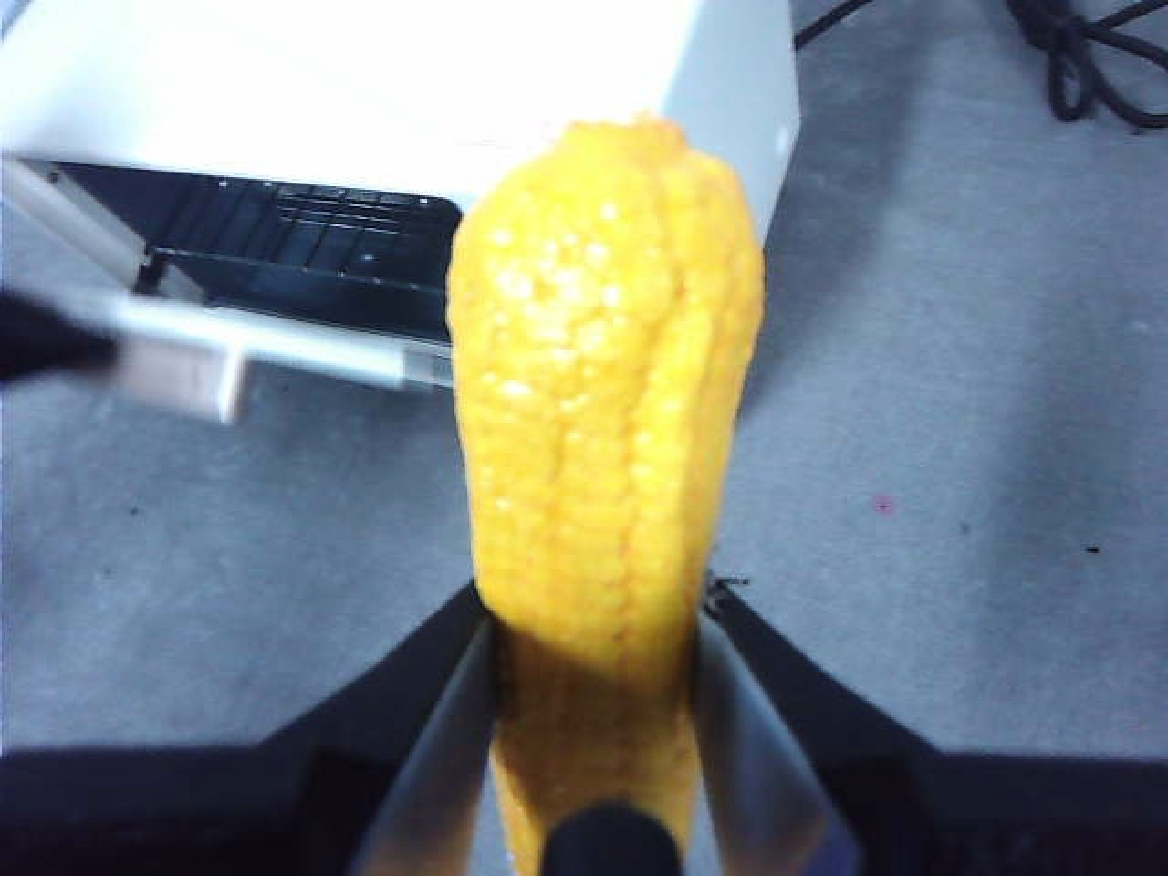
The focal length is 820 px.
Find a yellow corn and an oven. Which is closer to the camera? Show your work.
Yellow corn: pixel (604, 364), depth ~ 9.2 cm
Oven: pixel (548, 72), depth ~ 30.1 cm
Compare the depths: 9.2 < 30.1
Closer to the camera: yellow corn
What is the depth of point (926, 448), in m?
0.41
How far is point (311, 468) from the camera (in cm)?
51.3
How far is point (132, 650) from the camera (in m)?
0.49
